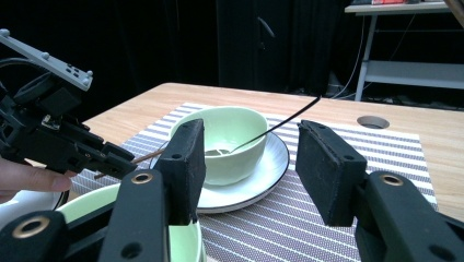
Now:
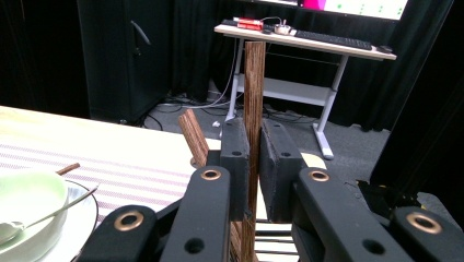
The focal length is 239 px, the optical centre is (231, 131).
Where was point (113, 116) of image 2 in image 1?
hidden
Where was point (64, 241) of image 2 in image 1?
[259, 172]
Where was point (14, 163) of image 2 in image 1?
hidden
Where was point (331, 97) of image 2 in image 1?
out of view
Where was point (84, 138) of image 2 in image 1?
[246, 102]
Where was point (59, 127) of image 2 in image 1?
[223, 95]
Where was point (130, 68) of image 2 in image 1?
[255, 62]
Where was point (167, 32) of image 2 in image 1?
[288, 26]
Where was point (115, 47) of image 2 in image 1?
[243, 44]
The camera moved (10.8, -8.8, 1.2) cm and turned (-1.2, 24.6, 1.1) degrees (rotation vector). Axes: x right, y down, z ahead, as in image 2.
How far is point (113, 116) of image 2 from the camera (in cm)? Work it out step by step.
Same point in image 1: hidden, so can't triangulate
Depth ≈ 162.7 cm
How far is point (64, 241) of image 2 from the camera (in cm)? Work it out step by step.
Same point in image 1: (259, 172)
Lens distortion: small
With the camera's turn undone = (259, 172) rotated by (1.2, -24.6, -1.1) degrees = (155, 169)
Parallax in x = 155 − 64 = 91 px
Pixels from centre = 155 − 231 = -76 px
Depth = (focal length × move right − pixels from centre × move ahead) / parallax = (239 × 10.8 − (-76) × 1.2) / 91 = (2581.2 − (-91.2)) / 91 = 2672.4 / 91 = 29.4 cm
